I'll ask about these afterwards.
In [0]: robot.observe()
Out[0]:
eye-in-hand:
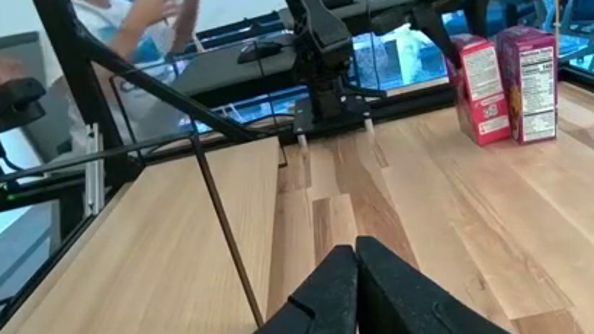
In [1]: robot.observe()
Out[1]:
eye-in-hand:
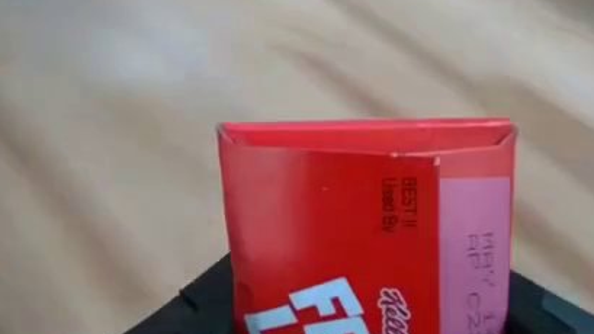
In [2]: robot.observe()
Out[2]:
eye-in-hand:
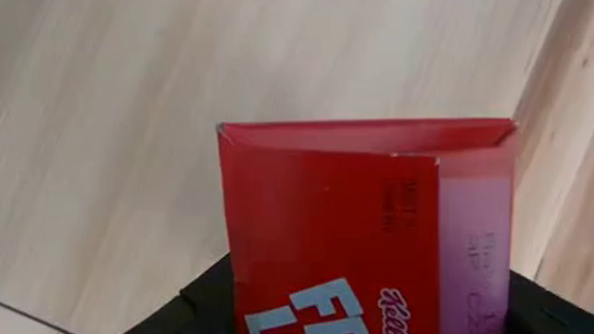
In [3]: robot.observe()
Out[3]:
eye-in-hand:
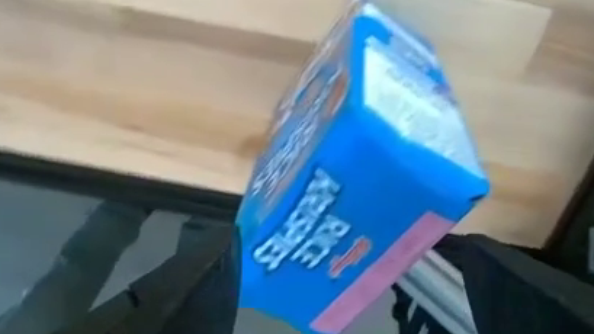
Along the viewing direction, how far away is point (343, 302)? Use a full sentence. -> The distance from the camera to point (343, 302) comes out to 13.1 centimetres.
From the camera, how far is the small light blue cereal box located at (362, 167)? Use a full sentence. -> The scene depth at the small light blue cereal box located at (362, 167) is 10.9 centimetres.
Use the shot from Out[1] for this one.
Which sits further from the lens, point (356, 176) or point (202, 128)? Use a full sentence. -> Comparing point (202, 128) with point (356, 176), the object at greater depth is point (202, 128).
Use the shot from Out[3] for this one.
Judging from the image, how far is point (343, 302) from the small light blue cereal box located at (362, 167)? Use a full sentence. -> Going straight from point (343, 302) to the small light blue cereal box located at (362, 167) covers 4.4 centimetres.
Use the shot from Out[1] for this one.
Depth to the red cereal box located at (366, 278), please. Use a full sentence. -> Measured from the camera, the red cereal box located at (366, 278) is 6.6 centimetres away.
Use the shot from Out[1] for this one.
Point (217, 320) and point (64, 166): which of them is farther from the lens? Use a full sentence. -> Checking point (217, 320) against point (64, 166), the farther from the camera turns out to be point (64, 166).
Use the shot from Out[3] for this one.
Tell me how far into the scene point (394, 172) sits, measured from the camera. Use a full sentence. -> The distance from the camera to point (394, 172) comes out to 10.9 centimetres.
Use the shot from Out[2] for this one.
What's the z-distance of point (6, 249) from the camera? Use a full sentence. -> The scene depth at point (6, 249) is 21.4 centimetres.
